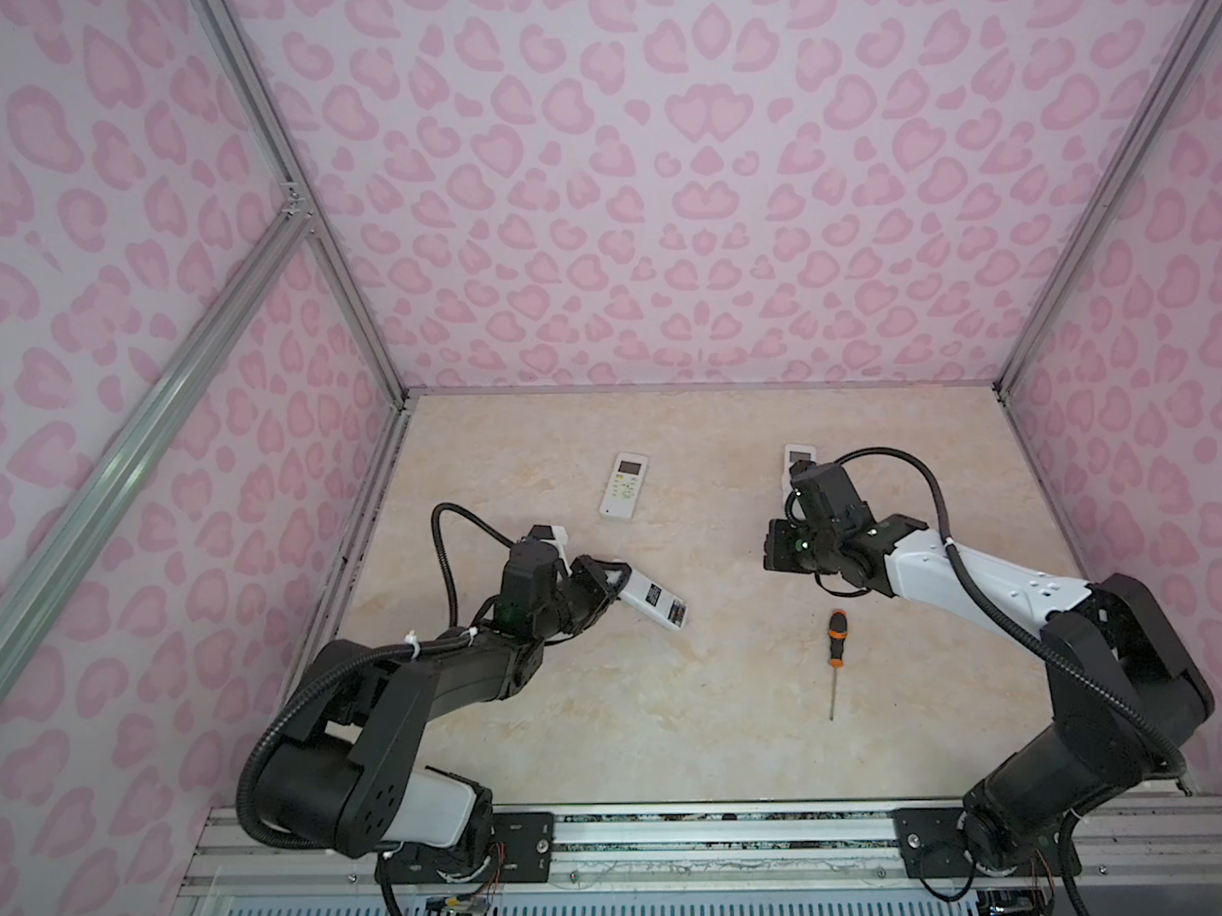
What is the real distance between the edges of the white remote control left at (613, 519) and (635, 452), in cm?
12.9
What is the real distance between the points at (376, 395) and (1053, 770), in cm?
115.8
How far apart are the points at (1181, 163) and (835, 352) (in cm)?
55.1
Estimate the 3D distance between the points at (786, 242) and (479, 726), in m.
0.85
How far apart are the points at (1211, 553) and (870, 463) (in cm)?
46.9
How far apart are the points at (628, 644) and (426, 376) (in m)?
0.67
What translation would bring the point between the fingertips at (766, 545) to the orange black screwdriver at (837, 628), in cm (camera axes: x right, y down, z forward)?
10.0, 11.7, -0.9
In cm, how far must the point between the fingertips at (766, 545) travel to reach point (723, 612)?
11.9
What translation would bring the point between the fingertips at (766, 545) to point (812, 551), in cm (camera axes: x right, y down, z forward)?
3.5, -1.5, -14.0
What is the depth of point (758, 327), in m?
1.16
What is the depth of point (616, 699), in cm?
86.3
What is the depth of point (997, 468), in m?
1.12
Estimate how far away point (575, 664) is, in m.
0.89
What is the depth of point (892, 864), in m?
0.74
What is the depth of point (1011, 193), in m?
0.98
